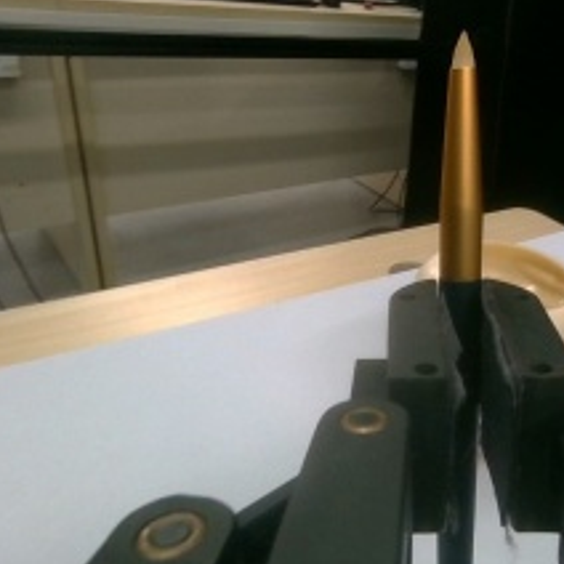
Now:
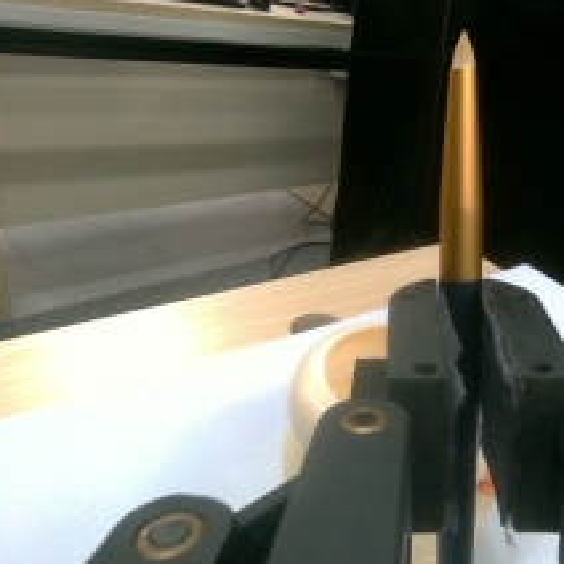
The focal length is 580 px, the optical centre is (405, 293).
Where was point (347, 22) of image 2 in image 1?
[415, 15]
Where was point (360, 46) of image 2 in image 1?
[429, 36]
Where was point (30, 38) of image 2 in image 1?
[145, 42]
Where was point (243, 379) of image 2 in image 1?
[358, 303]
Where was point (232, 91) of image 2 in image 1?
[308, 85]
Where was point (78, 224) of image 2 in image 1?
[171, 213]
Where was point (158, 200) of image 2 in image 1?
[242, 189]
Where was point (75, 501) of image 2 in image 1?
[247, 379]
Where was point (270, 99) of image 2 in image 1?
[342, 91]
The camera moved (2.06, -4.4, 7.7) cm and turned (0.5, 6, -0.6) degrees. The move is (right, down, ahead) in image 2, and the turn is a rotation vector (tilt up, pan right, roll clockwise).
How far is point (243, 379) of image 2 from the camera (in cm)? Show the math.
Match in image 1: (358, 303)
Lens distortion: small
Corrected for the turn = (358, 303) rotated by (-0.5, -6, 0.6) degrees = (296, 307)
Shift in y = 307 − 379 = -72 px
Pixels from centre = 307 − 293 = 14 px
Depth = (focal length × move down − pixels from centre × move ahead) / shift = (580 × (-4.4) − 14 × 7.7) / (-72) = (-2552 − 107.8) / (-72) = -2659.8 / (-72) = 36.9 cm
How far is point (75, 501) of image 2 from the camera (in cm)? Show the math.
Match in image 1: (247, 379)
Lens distortion: small
Corrected for the turn = (247, 379) rotated by (-0.5, -6, 0.6) degrees = (178, 385)
Shift in y = 385 − 501 = -116 px
Pixels from centre = 385 − 293 = 92 px
Depth = (focal length × move down − pixels from centre × move ahead) / shift = (580 × (-4.4) − 92 × 7.7) / (-116) = (-2552 − 708.4) / (-116) = -3260.4 / (-116) = 28.1 cm
